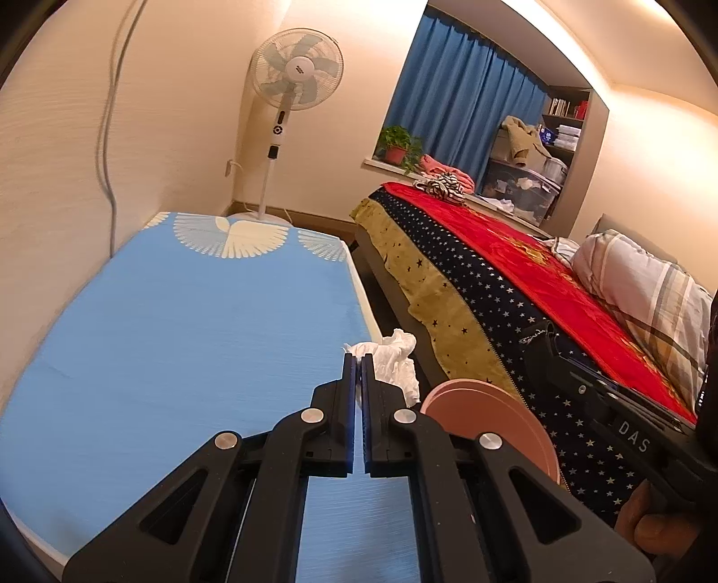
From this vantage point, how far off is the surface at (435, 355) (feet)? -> 2.0
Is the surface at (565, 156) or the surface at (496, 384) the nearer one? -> surface at (496, 384)
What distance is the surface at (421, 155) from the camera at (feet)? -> 6.7
